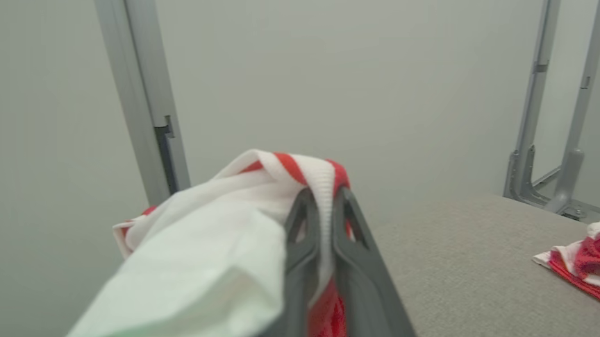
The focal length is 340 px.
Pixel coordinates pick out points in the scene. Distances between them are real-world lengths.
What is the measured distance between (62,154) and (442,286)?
0.486 metres

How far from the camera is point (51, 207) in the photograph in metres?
0.474

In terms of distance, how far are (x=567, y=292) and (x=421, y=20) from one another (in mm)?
583

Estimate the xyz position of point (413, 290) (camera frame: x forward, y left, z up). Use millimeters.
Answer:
(317, -110, -117)

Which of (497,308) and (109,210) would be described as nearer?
(497,308)

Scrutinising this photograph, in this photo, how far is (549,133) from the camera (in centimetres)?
101.4

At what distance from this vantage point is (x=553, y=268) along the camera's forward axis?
31.9 cm

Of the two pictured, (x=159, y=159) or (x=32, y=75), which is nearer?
(x=32, y=75)

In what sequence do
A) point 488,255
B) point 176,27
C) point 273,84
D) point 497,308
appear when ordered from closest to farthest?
1. point 497,308
2. point 488,255
3. point 176,27
4. point 273,84

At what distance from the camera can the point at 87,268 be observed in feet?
1.698

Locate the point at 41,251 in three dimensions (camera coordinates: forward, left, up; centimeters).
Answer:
(48.2, 34.6, -11.2)

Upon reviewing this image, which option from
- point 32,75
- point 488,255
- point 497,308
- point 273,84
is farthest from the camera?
point 273,84

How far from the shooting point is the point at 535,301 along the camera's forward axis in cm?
28.8

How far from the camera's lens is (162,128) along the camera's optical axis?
1.715 ft

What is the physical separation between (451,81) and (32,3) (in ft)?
2.514

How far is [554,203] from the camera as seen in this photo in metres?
0.935

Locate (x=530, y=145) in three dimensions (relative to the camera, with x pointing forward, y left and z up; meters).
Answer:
(0.986, -0.721, 0.072)

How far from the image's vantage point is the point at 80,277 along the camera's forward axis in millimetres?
516

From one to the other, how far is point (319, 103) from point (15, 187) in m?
0.456

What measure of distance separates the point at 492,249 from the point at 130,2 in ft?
1.776

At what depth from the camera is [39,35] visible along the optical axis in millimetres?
420

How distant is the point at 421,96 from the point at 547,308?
1.827 feet

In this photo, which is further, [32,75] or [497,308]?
[32,75]
